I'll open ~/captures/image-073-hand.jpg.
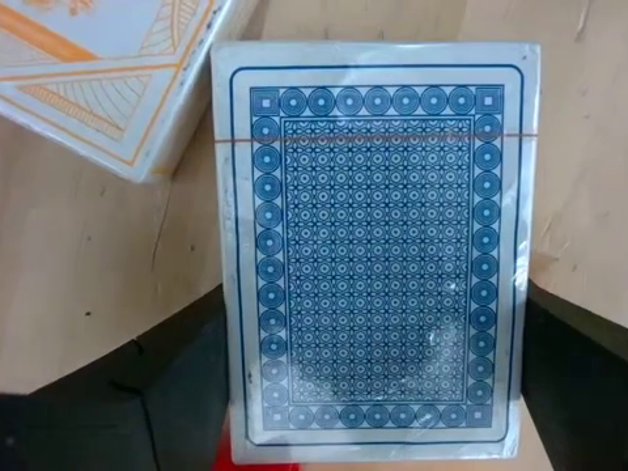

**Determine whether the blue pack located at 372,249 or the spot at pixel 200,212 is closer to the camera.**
the blue pack located at 372,249

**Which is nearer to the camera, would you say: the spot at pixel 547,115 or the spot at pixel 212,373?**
the spot at pixel 212,373

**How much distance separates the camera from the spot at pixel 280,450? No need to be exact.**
0.09 m

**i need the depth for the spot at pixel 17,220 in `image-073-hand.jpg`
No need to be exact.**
0.10 m

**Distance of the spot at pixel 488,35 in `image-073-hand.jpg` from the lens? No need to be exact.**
0.10 m

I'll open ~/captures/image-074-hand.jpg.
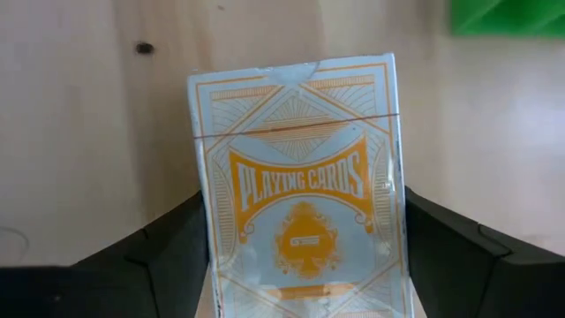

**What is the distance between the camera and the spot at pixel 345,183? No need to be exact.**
0.09 m

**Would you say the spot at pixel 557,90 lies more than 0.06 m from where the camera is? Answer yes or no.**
yes

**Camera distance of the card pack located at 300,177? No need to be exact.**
0.09 m

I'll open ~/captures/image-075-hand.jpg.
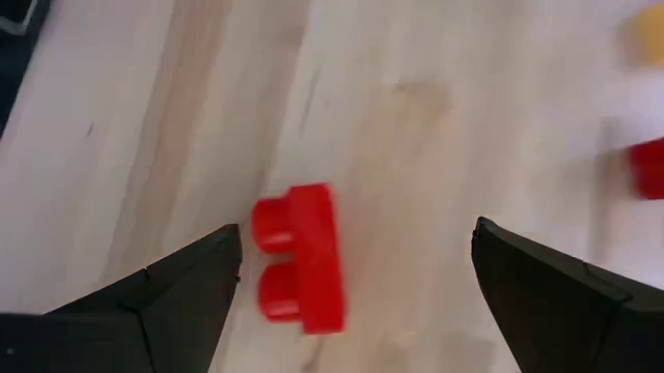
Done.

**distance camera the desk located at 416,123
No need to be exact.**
0.20 m

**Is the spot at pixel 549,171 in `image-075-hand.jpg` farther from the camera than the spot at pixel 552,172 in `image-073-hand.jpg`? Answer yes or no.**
yes

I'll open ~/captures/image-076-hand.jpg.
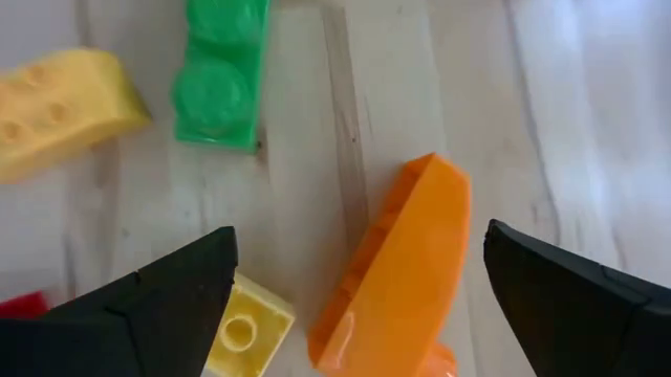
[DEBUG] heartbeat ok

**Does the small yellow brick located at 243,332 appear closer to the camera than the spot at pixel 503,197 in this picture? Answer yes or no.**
yes

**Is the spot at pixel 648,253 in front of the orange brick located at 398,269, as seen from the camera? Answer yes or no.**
no

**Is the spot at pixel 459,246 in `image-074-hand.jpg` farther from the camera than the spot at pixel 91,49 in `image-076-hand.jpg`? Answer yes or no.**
no

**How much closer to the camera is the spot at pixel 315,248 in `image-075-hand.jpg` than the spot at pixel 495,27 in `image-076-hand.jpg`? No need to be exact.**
0.03 m

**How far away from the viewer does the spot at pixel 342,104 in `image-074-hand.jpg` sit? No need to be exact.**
0.09 m

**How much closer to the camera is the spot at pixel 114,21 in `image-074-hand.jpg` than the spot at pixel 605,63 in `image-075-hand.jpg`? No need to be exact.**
0.11 m

